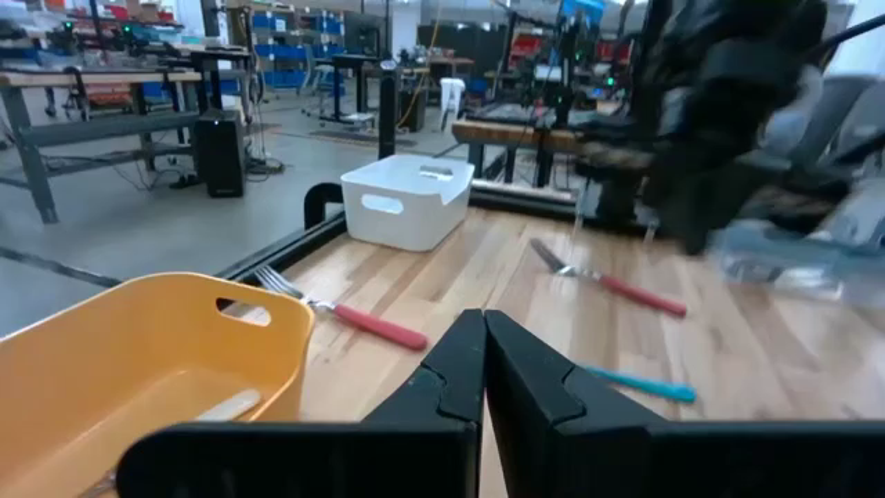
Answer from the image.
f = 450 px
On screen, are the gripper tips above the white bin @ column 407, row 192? no
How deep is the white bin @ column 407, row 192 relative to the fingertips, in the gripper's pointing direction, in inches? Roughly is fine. 17 inches
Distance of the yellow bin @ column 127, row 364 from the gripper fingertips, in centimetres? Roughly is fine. 30 centimetres
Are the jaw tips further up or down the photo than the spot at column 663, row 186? down
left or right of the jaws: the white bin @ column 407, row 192 left
